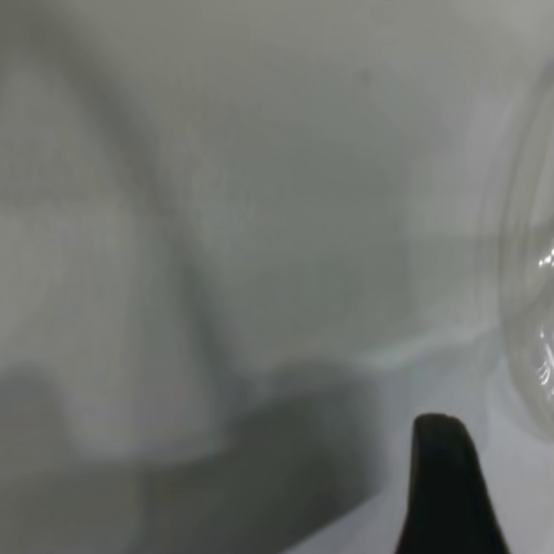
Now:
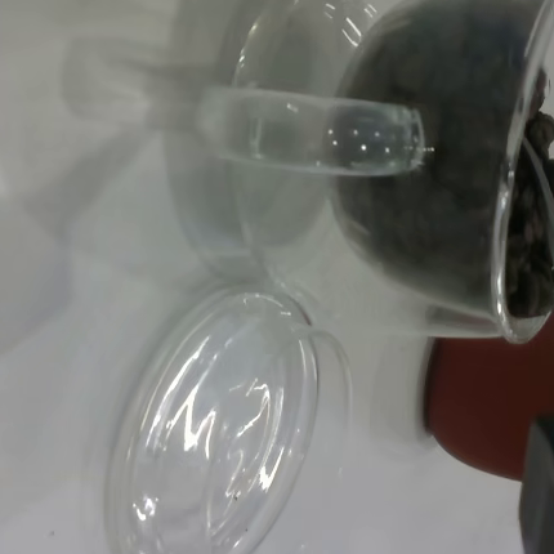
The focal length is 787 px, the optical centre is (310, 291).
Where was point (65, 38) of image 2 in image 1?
out of view
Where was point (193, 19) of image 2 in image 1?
out of view
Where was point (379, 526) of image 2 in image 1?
out of view
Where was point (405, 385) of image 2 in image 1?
out of view
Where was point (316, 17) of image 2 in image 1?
out of view
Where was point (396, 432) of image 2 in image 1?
out of view
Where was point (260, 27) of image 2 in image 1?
out of view
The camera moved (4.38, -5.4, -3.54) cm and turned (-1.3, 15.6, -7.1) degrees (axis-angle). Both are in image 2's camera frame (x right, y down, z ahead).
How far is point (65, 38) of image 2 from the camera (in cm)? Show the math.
Match in image 1: out of view, so can't triangulate
Depth ≈ 15.5 cm
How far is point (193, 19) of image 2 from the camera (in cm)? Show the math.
Match in image 1: out of view, so can't triangulate
Depth ≈ 18.7 cm
